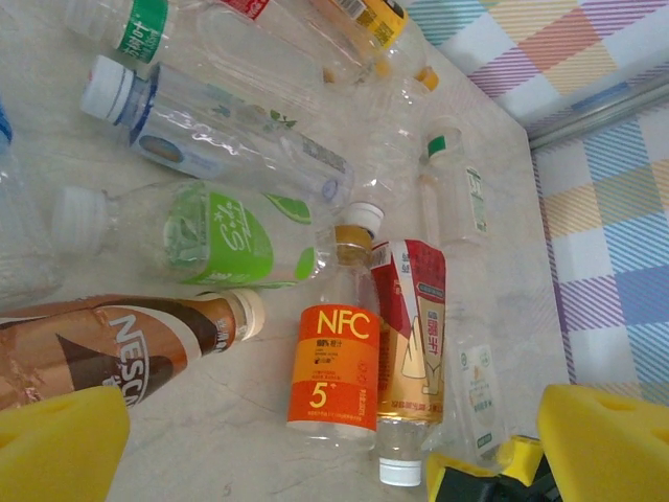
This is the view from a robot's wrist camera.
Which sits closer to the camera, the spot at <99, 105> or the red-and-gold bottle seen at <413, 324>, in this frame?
the spot at <99, 105>
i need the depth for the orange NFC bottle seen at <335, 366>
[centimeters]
approx. 25.9 centimeters
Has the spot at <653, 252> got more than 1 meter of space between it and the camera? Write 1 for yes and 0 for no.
0
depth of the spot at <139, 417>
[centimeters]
approx. 22.4 centimeters
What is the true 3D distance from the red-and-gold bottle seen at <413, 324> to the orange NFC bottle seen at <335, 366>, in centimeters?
approx. 7.8 centimeters
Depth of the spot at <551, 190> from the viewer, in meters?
approx. 0.800 meters
